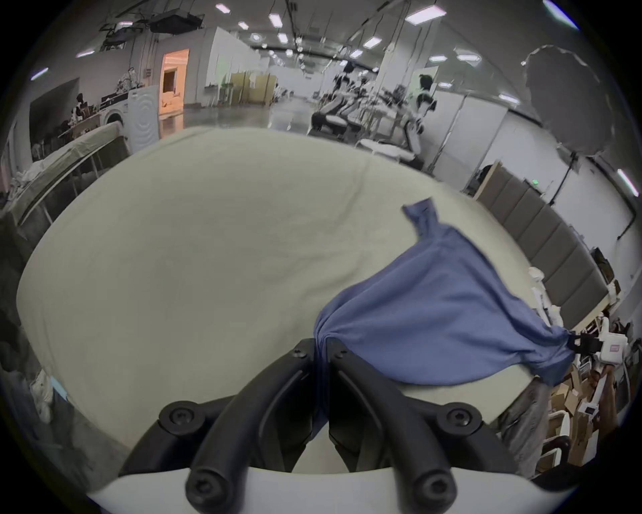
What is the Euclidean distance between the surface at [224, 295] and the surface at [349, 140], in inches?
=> 148.4
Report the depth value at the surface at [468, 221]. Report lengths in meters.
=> 0.656
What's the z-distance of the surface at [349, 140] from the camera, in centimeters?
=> 314.4
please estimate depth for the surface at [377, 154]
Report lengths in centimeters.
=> 115.4
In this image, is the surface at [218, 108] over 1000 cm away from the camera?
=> No.
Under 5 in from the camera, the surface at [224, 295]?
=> No.
